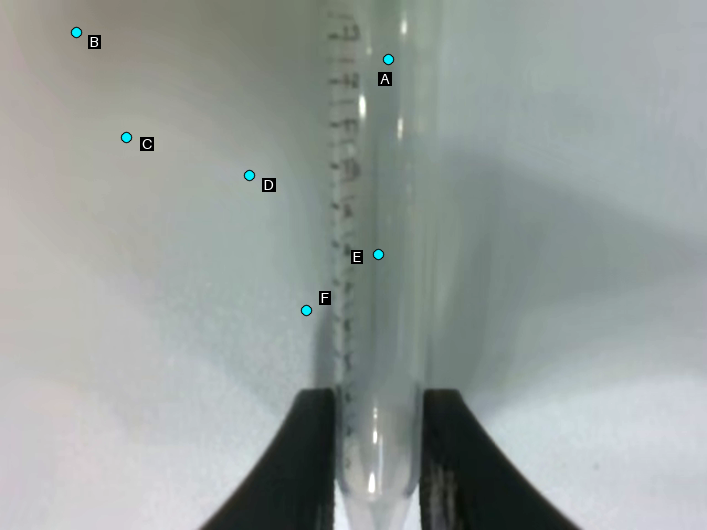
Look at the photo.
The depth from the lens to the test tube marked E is thirteen centimetres.
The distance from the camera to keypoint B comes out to twelve centimetres.
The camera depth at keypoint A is twelve centimetres.
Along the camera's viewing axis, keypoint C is twelve centimetres out.
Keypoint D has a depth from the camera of twelve centimetres.
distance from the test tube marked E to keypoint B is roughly seven centimetres
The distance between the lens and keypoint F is thirteen centimetres.
